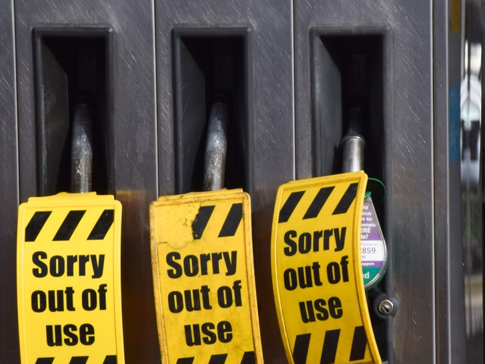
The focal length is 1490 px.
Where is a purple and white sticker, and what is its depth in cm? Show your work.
Pixel: (371, 246)
Opposite edges: (369, 196), (373, 285)
Size in pixels = sqrt((373 - 369)^2 + (285 - 196)^2) = 89 px
Actual size ≈ 9.2 cm
Depth = focal length * actual size / size in pixels = 1490 * 9.2 / 89 = 154.0 cm
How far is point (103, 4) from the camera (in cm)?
155.5
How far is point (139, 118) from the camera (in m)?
1.559
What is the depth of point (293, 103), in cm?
155.7
